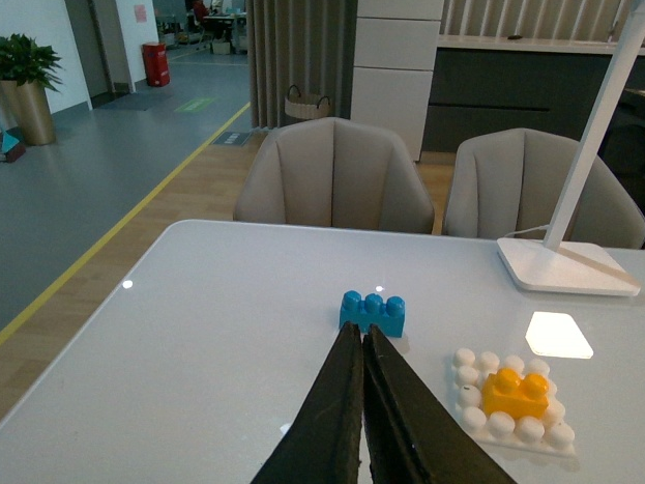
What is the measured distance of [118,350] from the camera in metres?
0.584

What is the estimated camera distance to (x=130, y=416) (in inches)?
19.37

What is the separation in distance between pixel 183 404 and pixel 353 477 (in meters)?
0.507

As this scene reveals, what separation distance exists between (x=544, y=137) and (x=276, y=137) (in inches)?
26.09

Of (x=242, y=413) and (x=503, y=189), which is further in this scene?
(x=503, y=189)

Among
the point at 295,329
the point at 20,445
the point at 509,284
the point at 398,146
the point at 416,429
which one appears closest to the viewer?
the point at 416,429

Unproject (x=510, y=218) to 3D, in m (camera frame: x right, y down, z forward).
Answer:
(0.472, -0.059, 1.032)

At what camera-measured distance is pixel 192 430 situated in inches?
18.76

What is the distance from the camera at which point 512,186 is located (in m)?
1.028

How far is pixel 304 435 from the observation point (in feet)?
0.208

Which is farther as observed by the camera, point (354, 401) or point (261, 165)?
point (261, 165)

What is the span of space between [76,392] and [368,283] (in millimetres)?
469

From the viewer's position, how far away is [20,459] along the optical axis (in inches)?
17.37

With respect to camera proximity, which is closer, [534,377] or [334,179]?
[534,377]

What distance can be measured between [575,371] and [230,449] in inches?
18.45

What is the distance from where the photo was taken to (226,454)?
451mm

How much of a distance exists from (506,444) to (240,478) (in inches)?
11.69

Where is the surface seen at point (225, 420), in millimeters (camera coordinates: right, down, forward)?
(-117, 214, 489)

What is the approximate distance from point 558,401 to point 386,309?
0.237m

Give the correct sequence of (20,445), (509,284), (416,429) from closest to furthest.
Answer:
(416,429)
(20,445)
(509,284)

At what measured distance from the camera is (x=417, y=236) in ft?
2.931

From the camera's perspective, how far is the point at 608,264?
78.7 centimetres

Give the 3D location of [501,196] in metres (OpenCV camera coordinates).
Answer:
(0.443, -0.112, 1.020)
